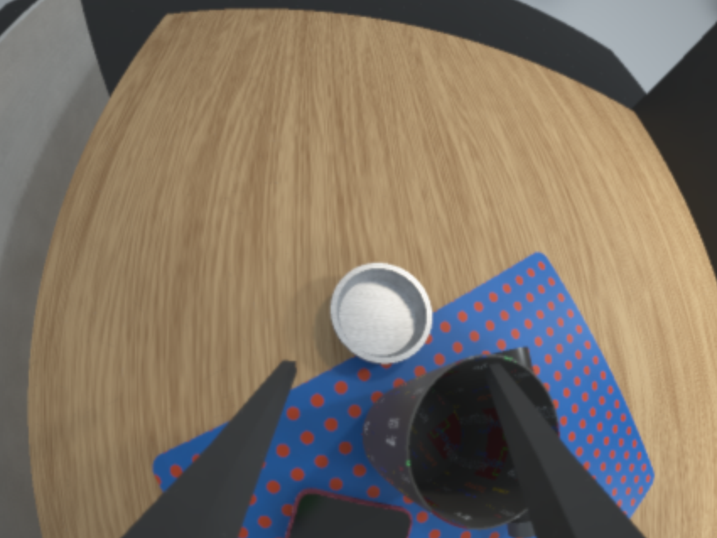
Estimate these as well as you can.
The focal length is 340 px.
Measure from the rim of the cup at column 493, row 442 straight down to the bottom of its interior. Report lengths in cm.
9.5 centimeters.
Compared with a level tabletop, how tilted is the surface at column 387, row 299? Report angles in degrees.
0 degrees.
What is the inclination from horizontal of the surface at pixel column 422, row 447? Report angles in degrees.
0 degrees.
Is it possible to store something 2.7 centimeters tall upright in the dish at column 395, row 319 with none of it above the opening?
Nope.
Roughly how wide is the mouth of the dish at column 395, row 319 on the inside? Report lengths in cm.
6.2 centimeters.
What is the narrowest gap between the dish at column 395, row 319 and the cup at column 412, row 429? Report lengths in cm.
1.5 centimeters.
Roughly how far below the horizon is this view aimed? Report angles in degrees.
64 degrees.
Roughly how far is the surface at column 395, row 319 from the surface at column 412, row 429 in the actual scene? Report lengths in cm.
7.7 centimeters.
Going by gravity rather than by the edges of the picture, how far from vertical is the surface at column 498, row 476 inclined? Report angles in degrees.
1 degree.
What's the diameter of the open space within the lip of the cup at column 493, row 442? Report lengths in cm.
7.5 centimeters.
